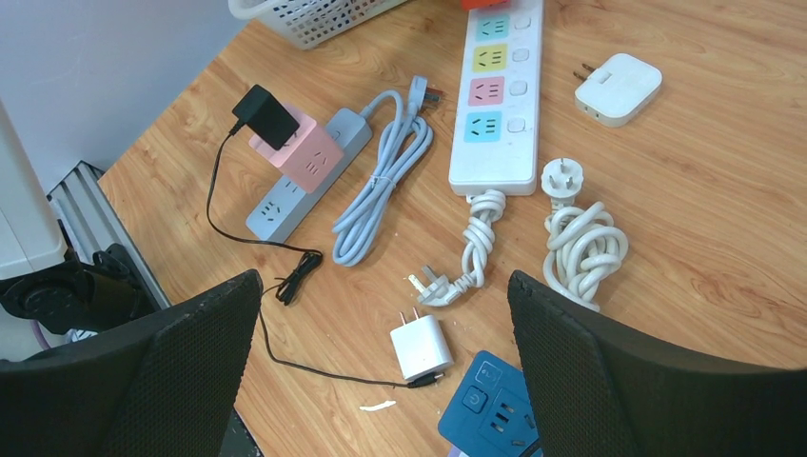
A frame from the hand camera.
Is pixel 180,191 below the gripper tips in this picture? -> no
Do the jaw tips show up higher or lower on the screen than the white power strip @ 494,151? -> lower
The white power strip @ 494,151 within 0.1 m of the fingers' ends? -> no
